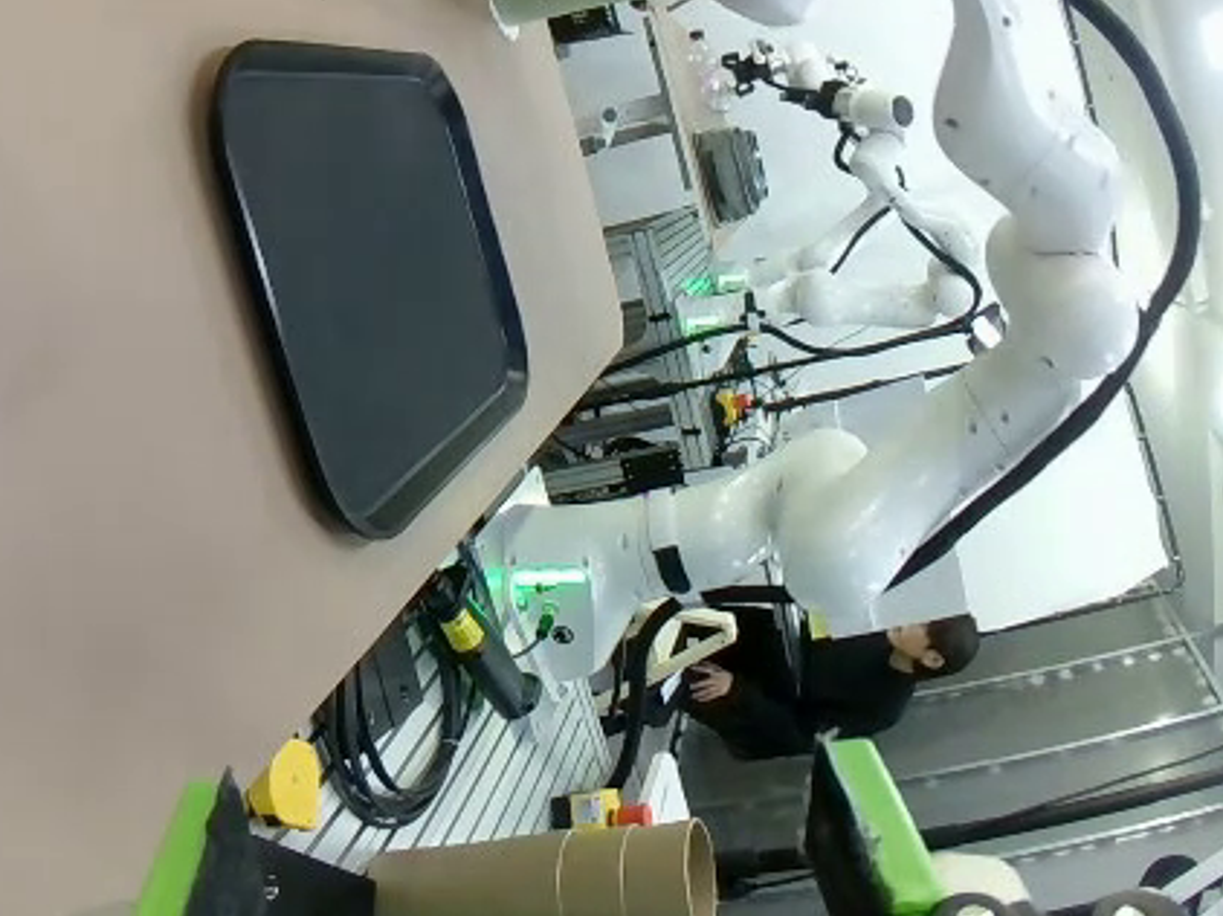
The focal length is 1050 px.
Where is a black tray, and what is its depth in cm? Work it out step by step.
Position in the image: (343, 155)
Edge pixels: (311, 43), (436, 490)
Span in pixels = sqrt((436 - 311)**2 + (490 - 43)**2) = 464 px
Actual span ~ 26.8 cm
Distance from the camera = focal length * actual span / span in pixels = 1050 * 26.8 / 464 = 60.6 cm
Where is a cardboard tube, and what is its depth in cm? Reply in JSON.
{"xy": [665, 856], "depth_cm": 64.7}
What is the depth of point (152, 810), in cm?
33.6
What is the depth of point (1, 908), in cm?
25.8
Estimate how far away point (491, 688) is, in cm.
92.6
